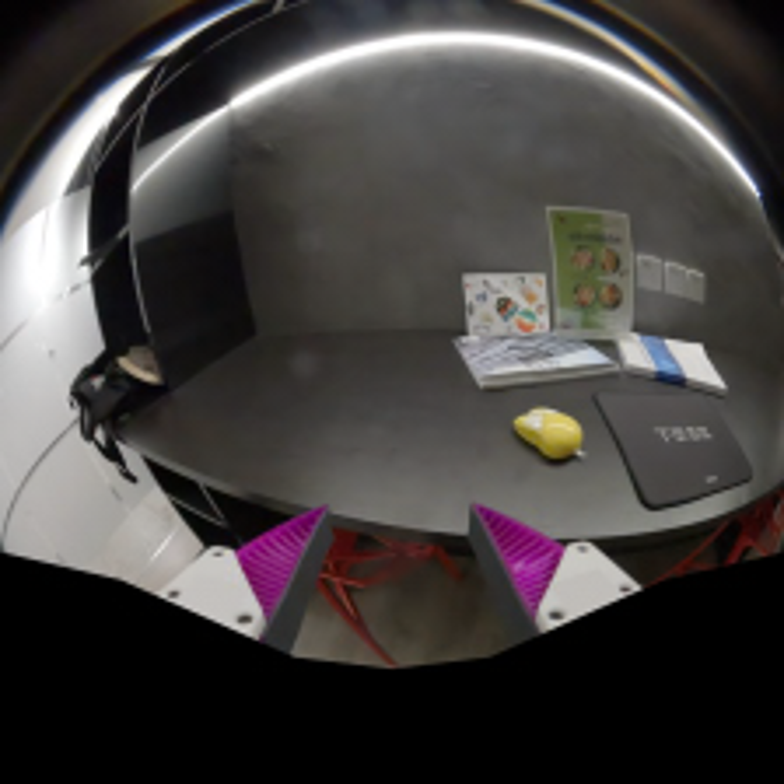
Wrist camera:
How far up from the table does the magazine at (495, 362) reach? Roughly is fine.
Around 1 inch
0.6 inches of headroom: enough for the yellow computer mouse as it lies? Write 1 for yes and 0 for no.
0
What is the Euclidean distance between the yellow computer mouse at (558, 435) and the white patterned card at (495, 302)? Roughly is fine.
Around 18 inches
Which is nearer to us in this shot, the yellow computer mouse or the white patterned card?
The yellow computer mouse
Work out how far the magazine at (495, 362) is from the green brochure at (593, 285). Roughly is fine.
Around 13 inches
